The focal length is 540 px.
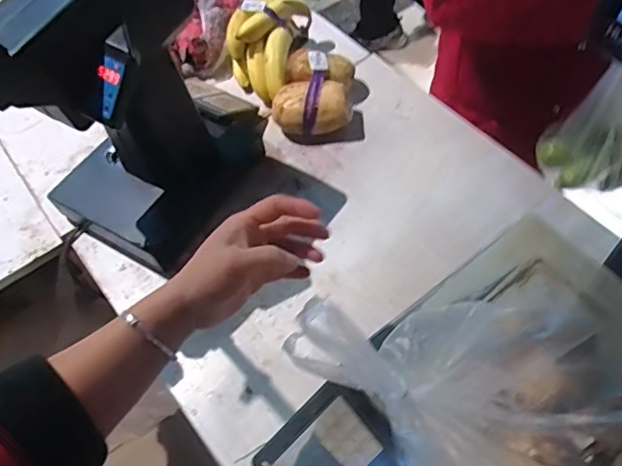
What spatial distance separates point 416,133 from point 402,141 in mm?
27

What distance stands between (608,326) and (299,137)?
0.54m

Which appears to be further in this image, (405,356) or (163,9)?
(163,9)

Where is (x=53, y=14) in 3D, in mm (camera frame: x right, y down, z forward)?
(-253, -216, 559)

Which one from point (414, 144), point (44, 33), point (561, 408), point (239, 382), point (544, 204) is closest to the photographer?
point (561, 408)

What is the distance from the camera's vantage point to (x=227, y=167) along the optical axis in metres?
0.83

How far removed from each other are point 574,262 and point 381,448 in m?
0.29

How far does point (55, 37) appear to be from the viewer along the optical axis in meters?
0.56

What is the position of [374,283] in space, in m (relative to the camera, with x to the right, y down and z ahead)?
(0.093, 0.073, 0.772)

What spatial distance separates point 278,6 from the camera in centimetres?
95.0

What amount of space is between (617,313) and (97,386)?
0.50 m

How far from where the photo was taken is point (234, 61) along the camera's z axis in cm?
93.9

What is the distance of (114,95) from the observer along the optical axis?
58.6 centimetres

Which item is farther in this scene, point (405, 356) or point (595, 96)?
point (595, 96)

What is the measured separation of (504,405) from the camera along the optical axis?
0.42 meters

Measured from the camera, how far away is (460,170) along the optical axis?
2.688 feet

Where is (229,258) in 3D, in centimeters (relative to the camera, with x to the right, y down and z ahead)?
(-6.3, 2.0, 42.3)

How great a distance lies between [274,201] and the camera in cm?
46.0

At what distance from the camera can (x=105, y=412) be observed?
1.414 feet

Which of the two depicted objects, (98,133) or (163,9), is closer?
(163,9)

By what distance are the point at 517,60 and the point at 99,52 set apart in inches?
24.85

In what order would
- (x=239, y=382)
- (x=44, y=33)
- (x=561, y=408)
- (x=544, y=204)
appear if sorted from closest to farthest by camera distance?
1. (x=561, y=408)
2. (x=44, y=33)
3. (x=239, y=382)
4. (x=544, y=204)

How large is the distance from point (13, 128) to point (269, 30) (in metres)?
0.47
